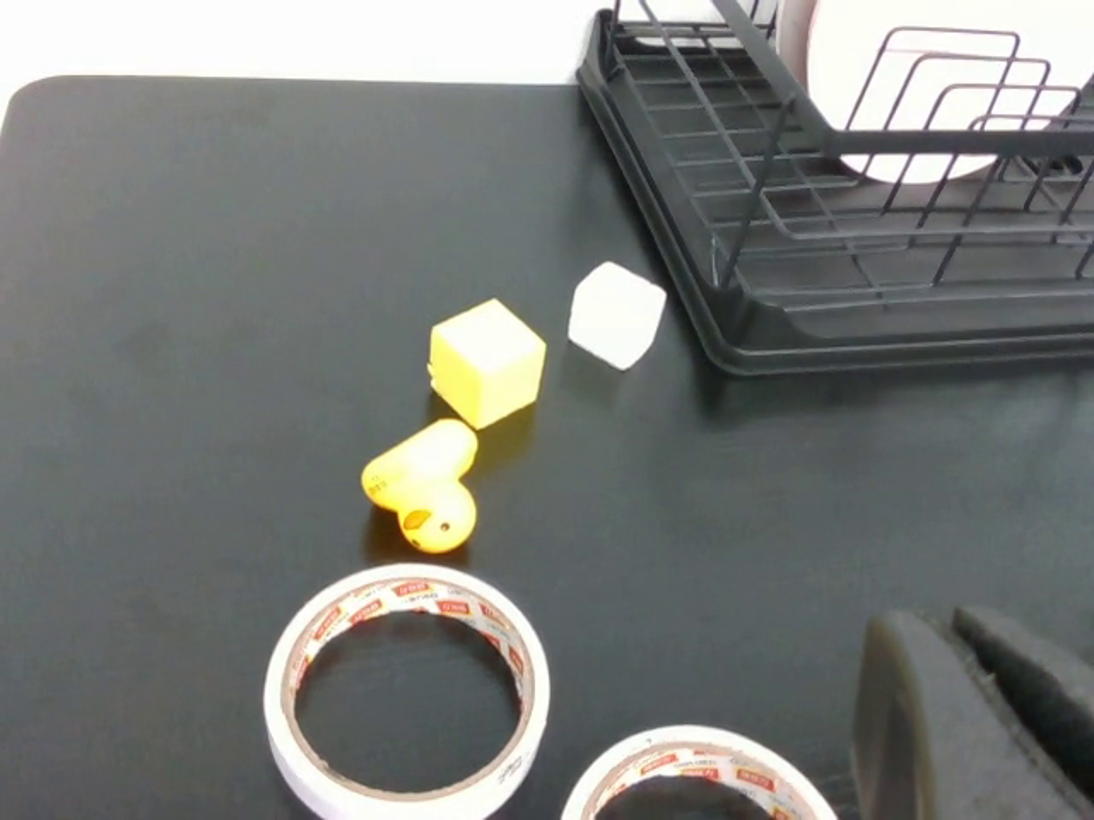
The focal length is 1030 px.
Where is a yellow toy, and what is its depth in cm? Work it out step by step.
Position in the image: (412, 479)
Endpoints: (406, 441), (466, 539)
Apparent span = sqrt((466 - 406)^2 + (539 - 441)^2) = 115 px
Actual span: about 4.4 cm
Depth = focal length * actual span / apparent span = 1030 * 4.4 / 115 = 39.4 cm
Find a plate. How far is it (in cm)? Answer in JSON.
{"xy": [935, 81], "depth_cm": 61.1}
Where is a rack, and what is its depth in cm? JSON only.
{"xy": [811, 265], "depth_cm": 56.3}
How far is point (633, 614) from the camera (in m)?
0.398
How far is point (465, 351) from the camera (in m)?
0.440
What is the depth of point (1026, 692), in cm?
9.2
